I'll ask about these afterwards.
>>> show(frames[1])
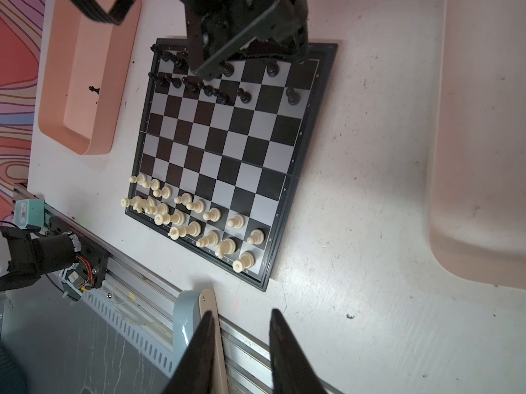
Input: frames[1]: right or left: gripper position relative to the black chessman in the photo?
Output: Right
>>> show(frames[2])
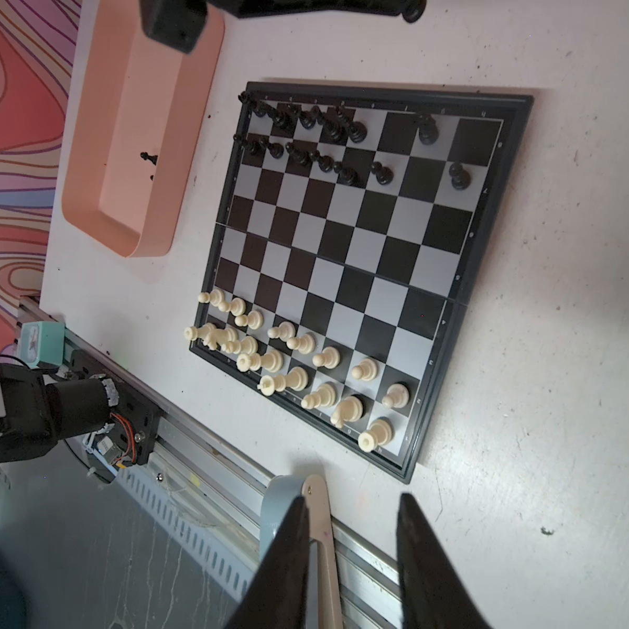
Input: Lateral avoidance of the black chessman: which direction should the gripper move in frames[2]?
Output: Left
